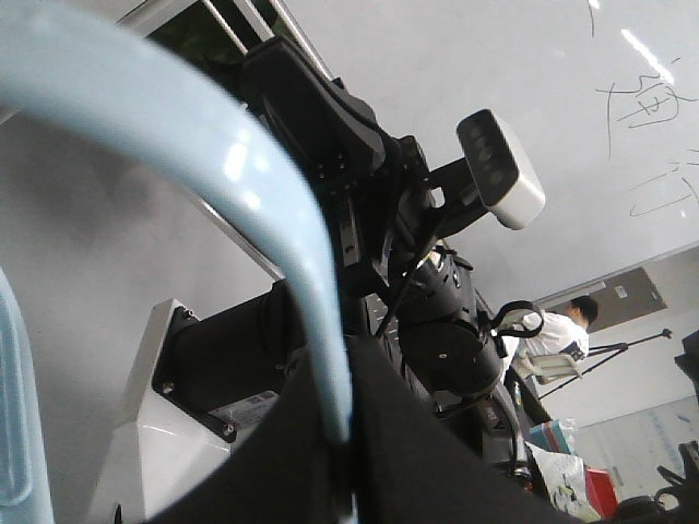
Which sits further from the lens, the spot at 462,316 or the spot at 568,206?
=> spot at 568,206
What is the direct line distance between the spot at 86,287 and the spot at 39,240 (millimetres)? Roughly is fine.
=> 129
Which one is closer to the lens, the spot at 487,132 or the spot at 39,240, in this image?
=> spot at 487,132
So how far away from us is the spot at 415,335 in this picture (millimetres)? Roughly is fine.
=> 373
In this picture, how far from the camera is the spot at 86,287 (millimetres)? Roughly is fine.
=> 1096
